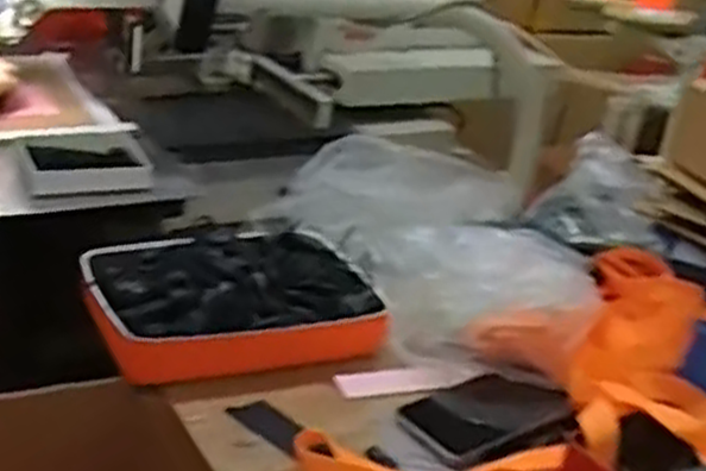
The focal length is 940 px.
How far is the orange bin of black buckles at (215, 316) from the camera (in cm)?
91.0
